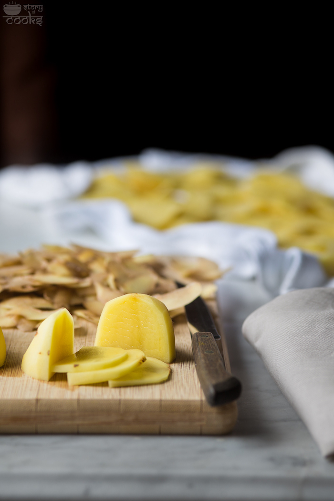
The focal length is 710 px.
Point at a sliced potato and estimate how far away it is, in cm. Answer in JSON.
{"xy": [108, 371], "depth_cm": 51.7}
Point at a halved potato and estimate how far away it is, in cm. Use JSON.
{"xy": [137, 326], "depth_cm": 56.4}
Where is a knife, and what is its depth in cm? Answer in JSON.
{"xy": [210, 356], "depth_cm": 53.5}
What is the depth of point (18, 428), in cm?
51.1
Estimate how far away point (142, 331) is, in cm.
56.3
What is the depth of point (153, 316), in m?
0.56
